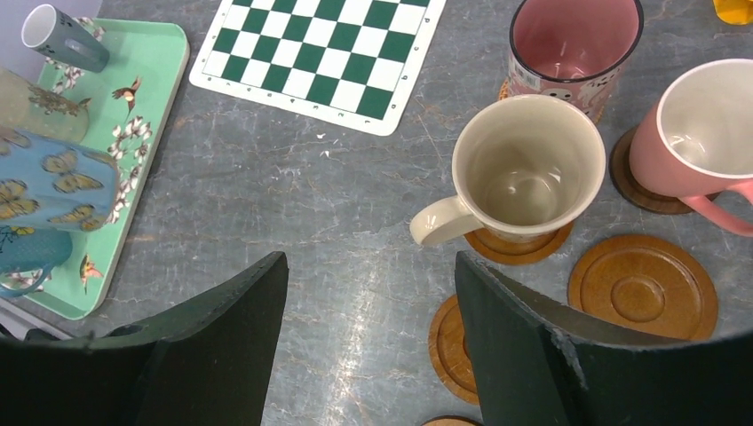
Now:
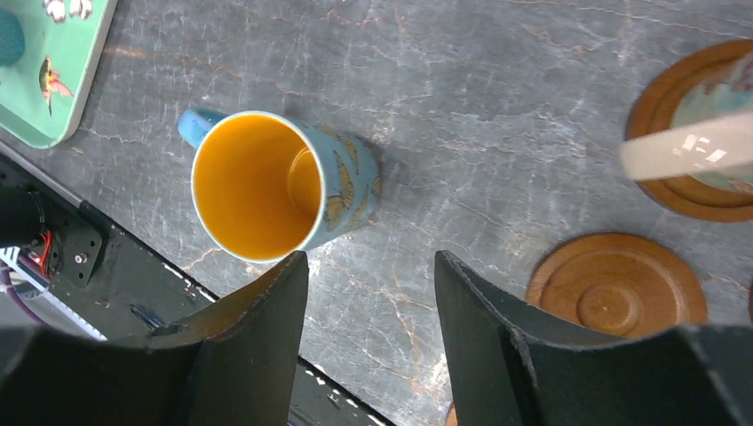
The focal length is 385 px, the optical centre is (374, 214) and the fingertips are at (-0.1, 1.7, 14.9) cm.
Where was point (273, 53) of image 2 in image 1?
[237, 220]
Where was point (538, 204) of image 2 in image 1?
[421, 280]
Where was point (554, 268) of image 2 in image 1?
[440, 322]
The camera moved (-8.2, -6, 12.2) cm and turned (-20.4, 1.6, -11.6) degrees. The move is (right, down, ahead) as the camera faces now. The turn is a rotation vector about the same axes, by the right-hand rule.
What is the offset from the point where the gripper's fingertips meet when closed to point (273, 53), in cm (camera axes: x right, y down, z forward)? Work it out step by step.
Match in image 1: (237, 220)
Lens distortion: small
Corrected for the turn = (237, 220) rotated by (20.4, -1.6, 11.6) degrees = (230, 45)
Parallax in x = 230 − 273 = -43 px
Pixels from centre = 230 − 374 = -144 px
Depth = (focal length × move right − pixels from centre × move ahead) / parallax = (385 × (-8.2) − (-144) × 12.2) / (-43) = (-3157 − (-1756.8)) / (-43) = -1400.2 / (-43) = 32.6 cm
Right of the camera = (x − centre x) × depth / focal length = (273 − 374) × 32.6 / 385 = -8.6 cm
Down from the camera = (y − centre y) × depth / focal length = (53 − 214) × 32.6 / 385 = -13.6 cm
From the fingertips = (right, down, depth) − fingertips = (-8.6, -13.6, 32.6) − (-0.1, 1.7, 14.9) = (-8.5, -15.3, 17.7) cm
Between the fingers? no
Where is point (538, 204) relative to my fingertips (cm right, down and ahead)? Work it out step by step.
Match in image 1: (421, 280)
Lens distortion: small
Corrected for the turn = (421, 280) rotated by (20.4, -1.6, 11.6) degrees = (410, 149)
Parallax in x = 410 − 538 = -128 px
Pixels from centre = 410 − 374 = 36 px
Depth = (focal length × move right − pixels from centre × move ahead) / parallax = (385 × (-8.2) − 36 × 12.2) / (-128) = (-3157 − 439.2) / (-128) = -3596.2 / (-128) = 28.1 cm
Right of the camera = (x − centre x) × depth / focal length = (538 − 374) × 28.1 / 385 = 12.0 cm
Down from the camera = (y − centre y) × depth / focal length = (204 − 214) × 28.1 / 385 = -0.7 cm
From the fingertips = (right, down, depth) − fingertips = (12.0, -0.7, 28.1) − (-0.1, 1.7, 14.9) = (12.1, -2.4, 13.2) cm
Between the fingers? no
